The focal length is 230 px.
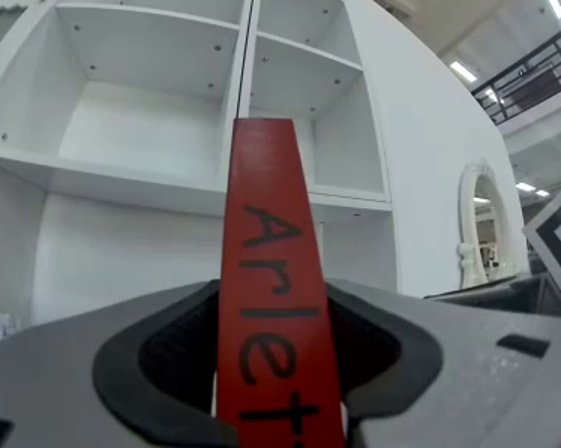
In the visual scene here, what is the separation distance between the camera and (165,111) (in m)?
0.498

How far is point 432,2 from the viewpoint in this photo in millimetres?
2783

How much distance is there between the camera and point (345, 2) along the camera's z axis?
0.465m

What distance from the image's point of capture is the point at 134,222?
0.457 metres

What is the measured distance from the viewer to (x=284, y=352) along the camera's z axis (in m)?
0.090

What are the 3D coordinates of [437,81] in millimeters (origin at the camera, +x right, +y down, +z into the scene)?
(1041, -863, 1119)

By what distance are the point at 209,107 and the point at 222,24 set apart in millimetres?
253

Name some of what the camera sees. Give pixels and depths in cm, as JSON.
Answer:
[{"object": "red book", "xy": [272, 289], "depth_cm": 10.3}]

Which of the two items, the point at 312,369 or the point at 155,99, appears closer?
the point at 312,369

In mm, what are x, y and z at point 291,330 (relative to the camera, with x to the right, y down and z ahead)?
(5, 45, 95)

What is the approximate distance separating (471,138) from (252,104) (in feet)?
4.778

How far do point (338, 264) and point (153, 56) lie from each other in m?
0.649

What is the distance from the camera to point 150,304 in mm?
84

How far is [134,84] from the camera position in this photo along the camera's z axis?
1.502 feet

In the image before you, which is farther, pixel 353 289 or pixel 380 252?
pixel 380 252

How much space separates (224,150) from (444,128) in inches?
50.16

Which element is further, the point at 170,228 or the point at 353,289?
the point at 170,228

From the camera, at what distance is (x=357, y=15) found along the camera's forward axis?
3.013ft
